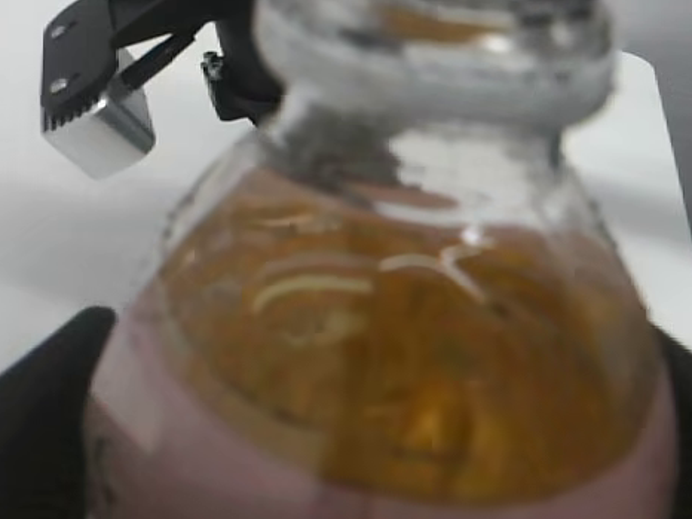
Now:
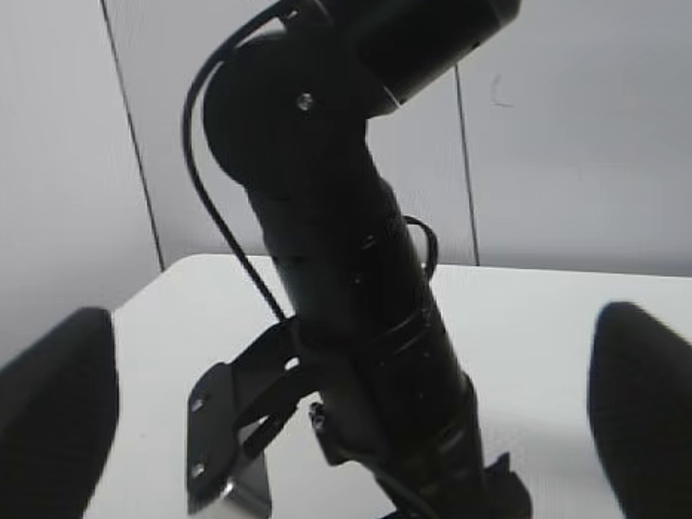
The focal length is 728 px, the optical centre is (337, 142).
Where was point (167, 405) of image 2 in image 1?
[14, 62]
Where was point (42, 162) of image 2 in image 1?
out of view
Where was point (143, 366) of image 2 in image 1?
out of view
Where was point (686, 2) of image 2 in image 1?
out of view
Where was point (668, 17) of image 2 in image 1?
out of view
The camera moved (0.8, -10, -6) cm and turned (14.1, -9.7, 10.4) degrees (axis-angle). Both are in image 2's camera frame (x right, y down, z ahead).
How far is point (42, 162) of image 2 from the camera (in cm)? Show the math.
Match in image 1: out of view, so can't triangulate
Estimated depth ≈ 73.3 cm
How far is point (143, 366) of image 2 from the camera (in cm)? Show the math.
Match in image 1: out of view, so can't triangulate
Estimated depth ≈ 62.0 cm
